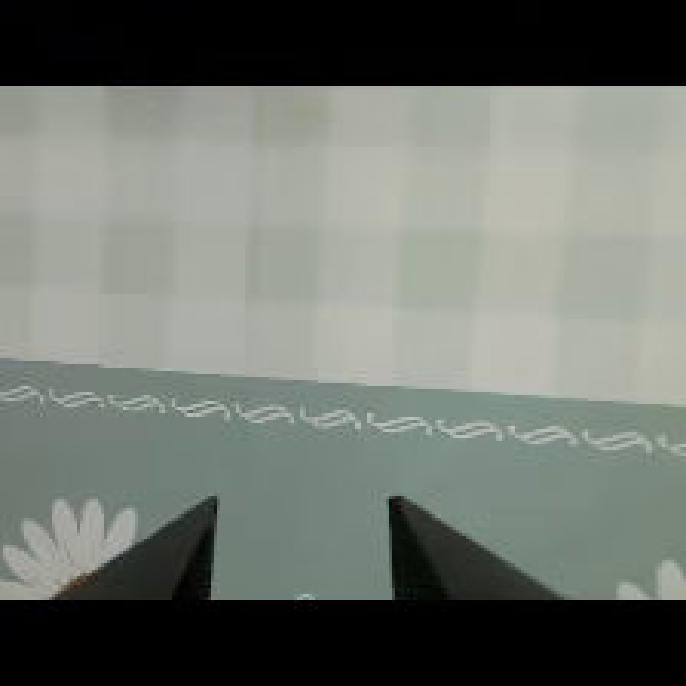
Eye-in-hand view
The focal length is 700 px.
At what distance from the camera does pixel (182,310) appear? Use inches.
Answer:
It's roughly 14.9 in from the lens.
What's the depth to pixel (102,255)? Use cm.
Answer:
Approximately 38.5 cm.
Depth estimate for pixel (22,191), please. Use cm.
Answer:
It's about 39.1 cm away.
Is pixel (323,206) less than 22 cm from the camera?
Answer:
no
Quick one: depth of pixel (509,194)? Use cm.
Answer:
About 34.5 cm.
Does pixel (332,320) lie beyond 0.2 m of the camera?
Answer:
yes
